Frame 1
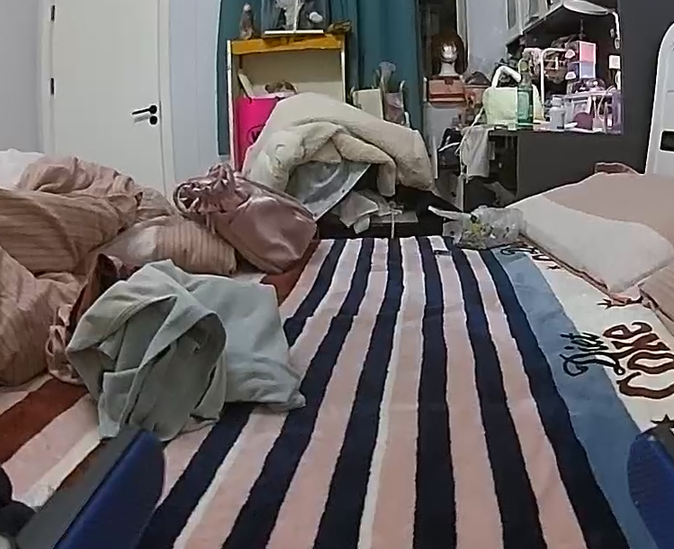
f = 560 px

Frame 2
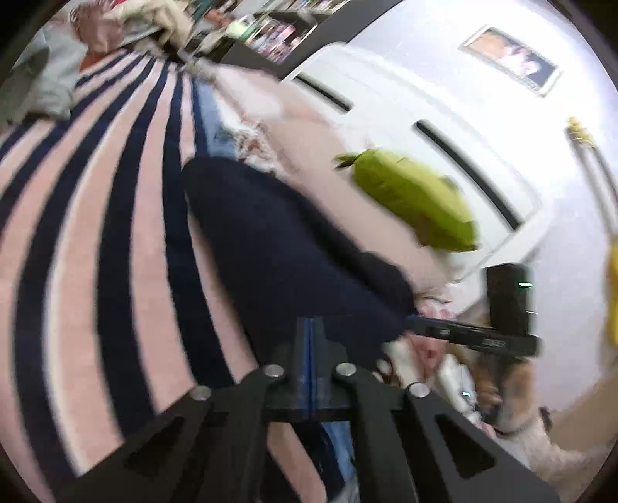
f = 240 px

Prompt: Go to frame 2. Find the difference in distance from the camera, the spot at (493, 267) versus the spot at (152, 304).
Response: Close to 80mm.

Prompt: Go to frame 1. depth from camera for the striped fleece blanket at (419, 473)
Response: The depth is 454mm.

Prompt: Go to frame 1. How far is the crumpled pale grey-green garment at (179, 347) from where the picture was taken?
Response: It's roughly 547mm from the lens.

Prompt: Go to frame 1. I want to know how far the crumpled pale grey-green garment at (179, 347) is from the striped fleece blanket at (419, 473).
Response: Roughly 267mm.

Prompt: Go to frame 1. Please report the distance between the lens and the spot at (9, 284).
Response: It's roughly 634mm from the lens.

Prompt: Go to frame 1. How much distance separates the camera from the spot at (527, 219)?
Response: Somewhere near 1253mm.

